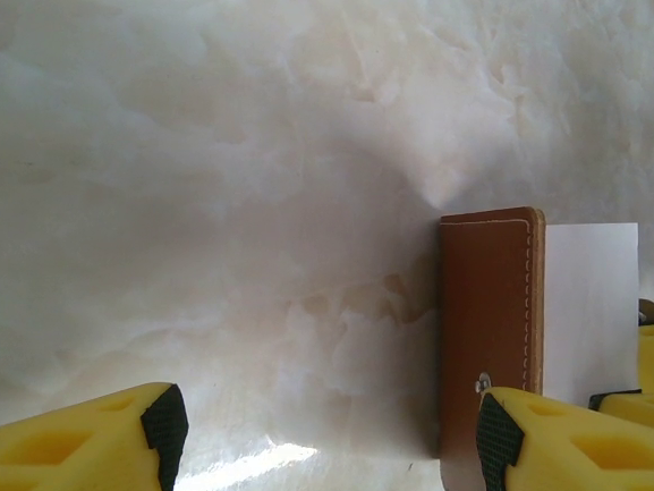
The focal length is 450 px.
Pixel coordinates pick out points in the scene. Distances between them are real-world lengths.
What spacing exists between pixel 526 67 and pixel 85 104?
205 mm

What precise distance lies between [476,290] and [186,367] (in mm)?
100

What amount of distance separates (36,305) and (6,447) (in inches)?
1.76

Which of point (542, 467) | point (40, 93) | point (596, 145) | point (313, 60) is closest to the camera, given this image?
point (542, 467)

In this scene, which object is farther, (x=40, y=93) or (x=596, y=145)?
(x=596, y=145)

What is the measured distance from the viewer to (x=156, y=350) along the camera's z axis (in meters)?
0.118

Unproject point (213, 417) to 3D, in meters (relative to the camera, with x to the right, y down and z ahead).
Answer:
(-0.033, 0.050, 0.128)

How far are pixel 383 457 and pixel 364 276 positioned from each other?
0.230 ft

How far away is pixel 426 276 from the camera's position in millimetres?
181

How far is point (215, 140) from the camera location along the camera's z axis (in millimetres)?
127

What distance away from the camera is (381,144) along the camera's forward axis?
0.541ft

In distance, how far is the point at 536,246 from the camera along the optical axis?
131 mm

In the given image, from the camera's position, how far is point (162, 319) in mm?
119

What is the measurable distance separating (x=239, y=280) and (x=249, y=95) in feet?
0.181

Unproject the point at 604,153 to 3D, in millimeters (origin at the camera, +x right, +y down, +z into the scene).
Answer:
(176, -58, 280)

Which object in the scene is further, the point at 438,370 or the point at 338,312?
the point at 438,370

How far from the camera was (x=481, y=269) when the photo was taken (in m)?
0.155

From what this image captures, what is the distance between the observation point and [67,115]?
105 mm

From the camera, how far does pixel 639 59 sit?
31.1 cm

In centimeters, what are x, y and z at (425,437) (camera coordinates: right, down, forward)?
(4.1, 7.9, 18.3)

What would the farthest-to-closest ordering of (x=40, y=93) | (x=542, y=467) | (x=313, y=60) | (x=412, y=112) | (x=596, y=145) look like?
(x=596, y=145), (x=412, y=112), (x=313, y=60), (x=40, y=93), (x=542, y=467)

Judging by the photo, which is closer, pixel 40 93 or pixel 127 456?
pixel 127 456

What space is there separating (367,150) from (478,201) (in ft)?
0.225
